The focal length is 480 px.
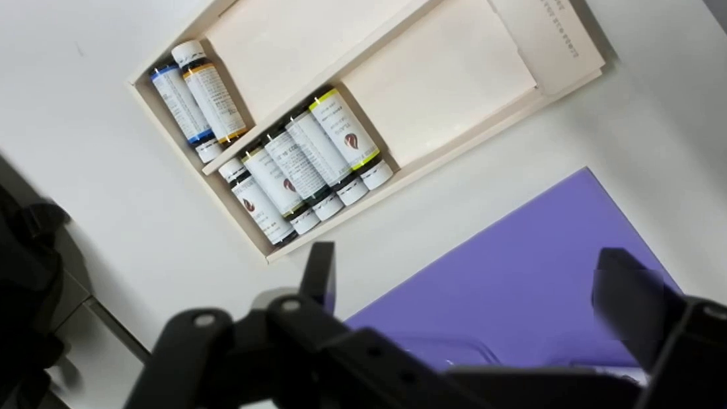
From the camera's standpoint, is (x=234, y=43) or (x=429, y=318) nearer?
(x=234, y=43)

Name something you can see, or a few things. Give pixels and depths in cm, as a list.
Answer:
- light wood tray (440,79): 33.7 cm

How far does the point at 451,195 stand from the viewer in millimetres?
367

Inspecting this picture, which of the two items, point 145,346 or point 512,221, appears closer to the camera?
point 512,221

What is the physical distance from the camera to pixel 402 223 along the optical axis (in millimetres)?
387

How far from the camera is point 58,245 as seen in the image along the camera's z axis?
0.506 m

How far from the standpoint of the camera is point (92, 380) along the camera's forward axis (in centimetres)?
57.6

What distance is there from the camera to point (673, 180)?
319mm

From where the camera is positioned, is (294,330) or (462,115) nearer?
(294,330)

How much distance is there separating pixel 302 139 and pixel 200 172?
0.310ft

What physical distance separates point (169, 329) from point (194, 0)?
0.329 m

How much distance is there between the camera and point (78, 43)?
16.13 inches

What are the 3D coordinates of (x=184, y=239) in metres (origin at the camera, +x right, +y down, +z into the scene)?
(-0.166, 0.033, 0.456)

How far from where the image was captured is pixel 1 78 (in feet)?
1.463

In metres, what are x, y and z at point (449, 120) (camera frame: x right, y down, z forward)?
(0.061, -0.060, 0.345)

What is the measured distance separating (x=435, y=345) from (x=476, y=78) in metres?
0.227

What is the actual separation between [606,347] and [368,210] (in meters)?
0.215

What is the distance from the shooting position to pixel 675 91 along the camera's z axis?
0.300 m
